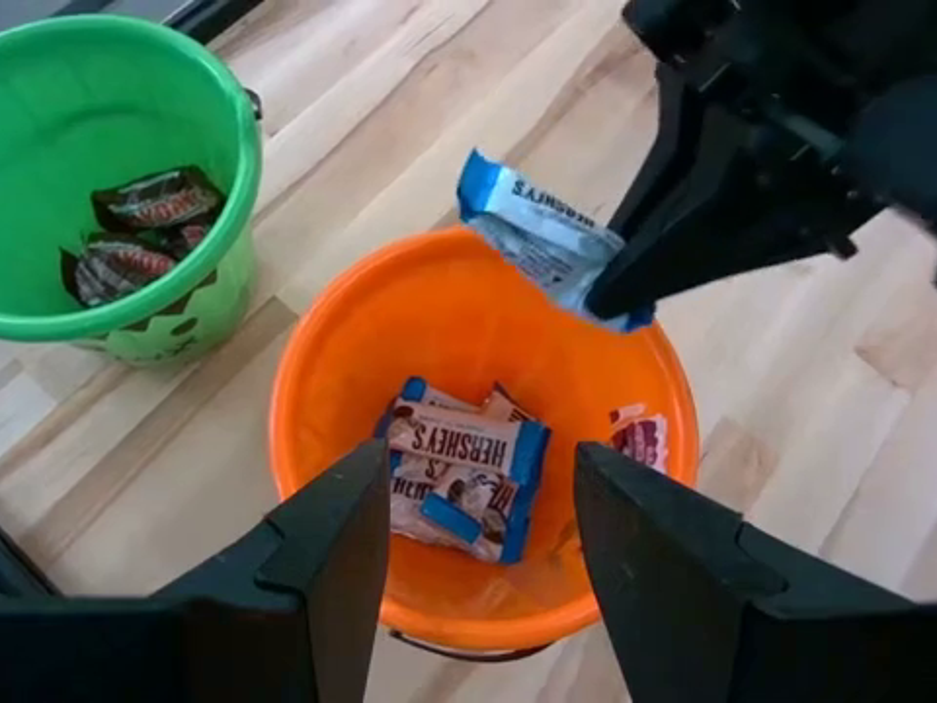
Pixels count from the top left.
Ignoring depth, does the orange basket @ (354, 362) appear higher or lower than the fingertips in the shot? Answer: higher
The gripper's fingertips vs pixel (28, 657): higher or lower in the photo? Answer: higher
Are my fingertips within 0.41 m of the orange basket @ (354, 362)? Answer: yep
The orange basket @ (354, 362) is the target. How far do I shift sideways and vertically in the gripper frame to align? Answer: 0.045 m to the left, 0.049 m down
